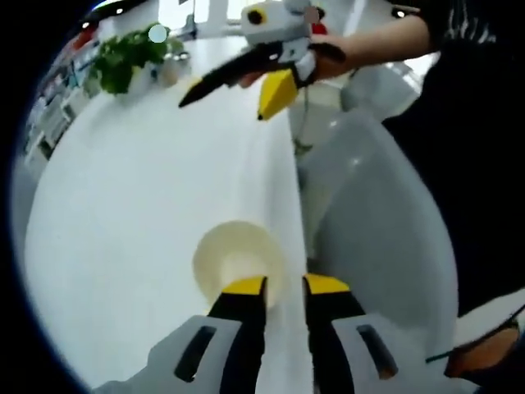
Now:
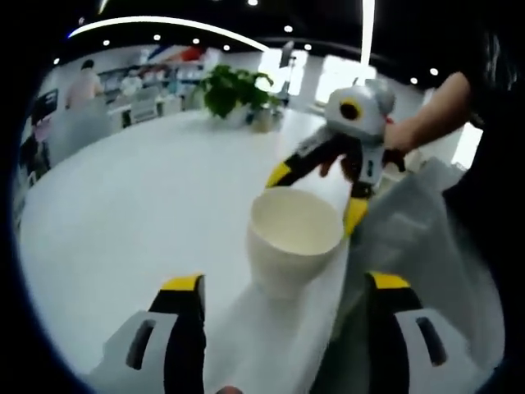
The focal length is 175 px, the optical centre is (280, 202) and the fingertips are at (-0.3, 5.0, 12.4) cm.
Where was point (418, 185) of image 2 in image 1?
[362, 127]
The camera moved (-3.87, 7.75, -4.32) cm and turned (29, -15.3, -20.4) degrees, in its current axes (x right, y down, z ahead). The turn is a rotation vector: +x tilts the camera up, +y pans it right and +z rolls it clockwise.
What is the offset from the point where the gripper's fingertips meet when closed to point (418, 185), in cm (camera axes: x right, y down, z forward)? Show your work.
In image 1: (362, 127)
Lens distortion: large, but it mostly cancels out here
With the camera's turn undone = (362, 127) rotated by (-29, 15.3, 20.4) degrees = (432, 260)
Parallax in y = 260 - 185 = 75 px
Pixels from centre = 260 - 202 = 58 px
Depth = (focal length × move down - pixels from centre × move ahead) / parallax = (175 × 7.75 - 58 × (-4.32)) / 75 = (1356.25 - (-250.56)) / 75 = 1606.81 / 75 = 21.4 cm
Right of the camera ≈ 22.2 cm
Down from the camera ≈ -2.6 cm
From the fingertips = (right, down, depth) - fingertips = (22.2, -2.6, 21.4) - (-0.3, 5.0, 12.4) = (22.5, -7.6, 9.0) cm
Between the fingers? no
